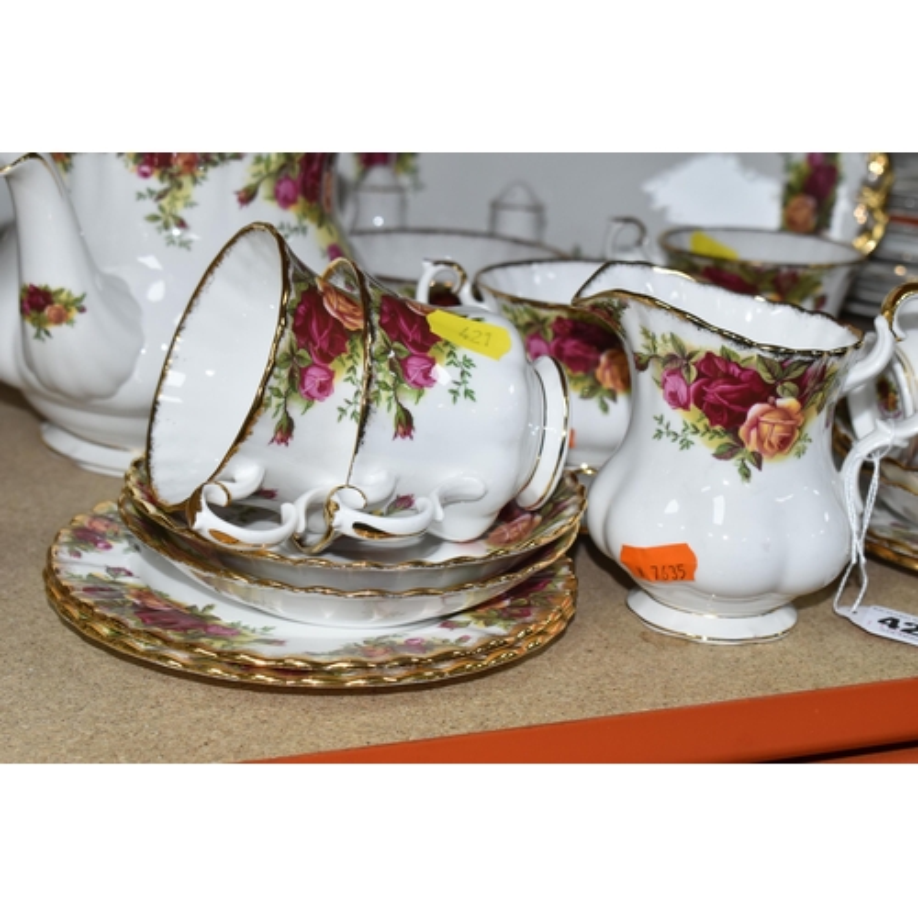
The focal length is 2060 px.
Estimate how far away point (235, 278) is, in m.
0.652
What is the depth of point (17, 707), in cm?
59.1
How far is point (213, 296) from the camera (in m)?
0.653
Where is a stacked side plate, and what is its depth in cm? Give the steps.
Pixel: (316, 597)
Opposite edges: (48, 593), (573, 601)
Apparent size = sqrt((573 - 48)^2 + (601 - 593)^2) = 525 px
Real size: about 15.8 cm
Depth = focal length * real size / apparent size = 2060 * 15.8 / 525 = 62.0 cm
